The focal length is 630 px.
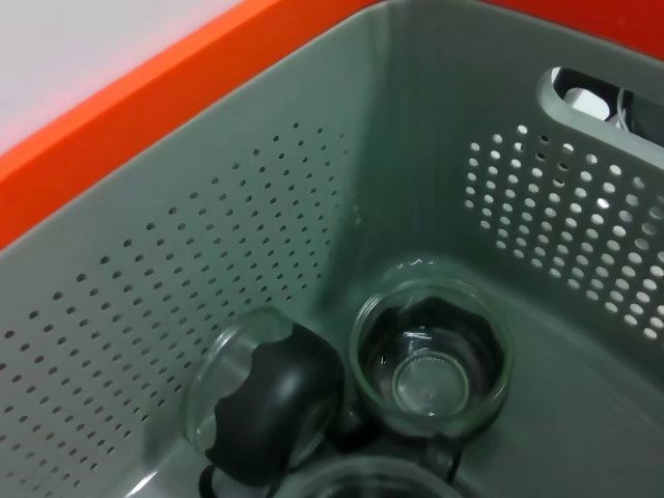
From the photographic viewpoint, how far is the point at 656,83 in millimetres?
214

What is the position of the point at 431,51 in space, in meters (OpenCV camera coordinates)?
(0.043, -0.083, 0.262)

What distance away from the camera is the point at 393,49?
0.265m

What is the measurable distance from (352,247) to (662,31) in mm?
179

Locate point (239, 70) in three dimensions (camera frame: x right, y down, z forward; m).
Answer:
(-0.030, -0.064, 0.222)

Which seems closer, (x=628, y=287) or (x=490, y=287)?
(x=628, y=287)

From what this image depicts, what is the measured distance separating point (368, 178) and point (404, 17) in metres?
0.085

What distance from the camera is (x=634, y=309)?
0.296m

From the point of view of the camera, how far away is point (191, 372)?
0.302 meters

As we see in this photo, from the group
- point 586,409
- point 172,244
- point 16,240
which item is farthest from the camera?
point 586,409

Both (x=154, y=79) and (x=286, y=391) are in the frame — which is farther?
(x=286, y=391)

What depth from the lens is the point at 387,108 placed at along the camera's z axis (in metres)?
0.288

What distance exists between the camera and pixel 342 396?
306mm

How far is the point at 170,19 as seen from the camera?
205 millimetres

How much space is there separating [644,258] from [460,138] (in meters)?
0.094

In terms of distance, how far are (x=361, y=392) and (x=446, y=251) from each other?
10.2 cm

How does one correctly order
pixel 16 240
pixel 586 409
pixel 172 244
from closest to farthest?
pixel 16 240 → pixel 172 244 → pixel 586 409

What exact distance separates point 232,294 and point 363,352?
0.072 metres

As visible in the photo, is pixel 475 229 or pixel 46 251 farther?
pixel 475 229

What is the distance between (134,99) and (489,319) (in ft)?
0.623

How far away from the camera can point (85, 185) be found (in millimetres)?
204

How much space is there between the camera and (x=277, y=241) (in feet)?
0.961

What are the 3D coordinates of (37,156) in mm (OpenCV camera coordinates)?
(-85, -29, 188)
